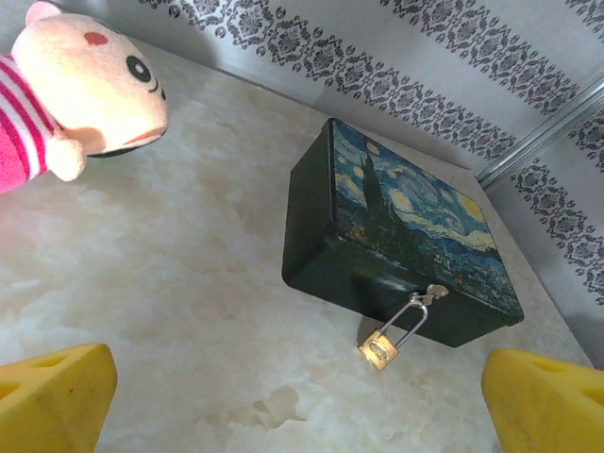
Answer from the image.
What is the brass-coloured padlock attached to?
The front of the dark box

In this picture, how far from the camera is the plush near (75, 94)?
0.249m

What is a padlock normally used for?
It is used to keep something fastened so that it can't be opened without a key or code.

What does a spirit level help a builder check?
It helps check whether a surface is perfectly horizontal or vertical.

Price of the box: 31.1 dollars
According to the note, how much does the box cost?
The box costs 31.1 dollars.

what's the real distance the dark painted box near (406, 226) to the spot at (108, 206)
0.263m

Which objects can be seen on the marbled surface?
A plush toy, a painted box and a padlock

